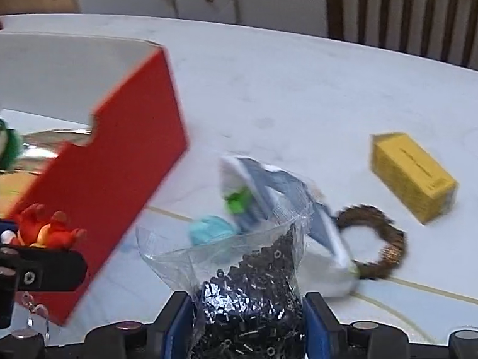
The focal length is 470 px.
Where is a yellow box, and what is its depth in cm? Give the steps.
Location: (406, 170)
Edges: (392, 191), (429, 154)
Apparent size = sqrt((429 - 392)**2 + (191 - 154)**2) = 52 px
True size ~ 4.1 cm
Distance = focal length * true size / apparent size = 470 * 4.1 / 52 = 37.1 cm
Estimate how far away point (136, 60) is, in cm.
38.3
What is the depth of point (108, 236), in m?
0.351
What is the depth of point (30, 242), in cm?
19.7
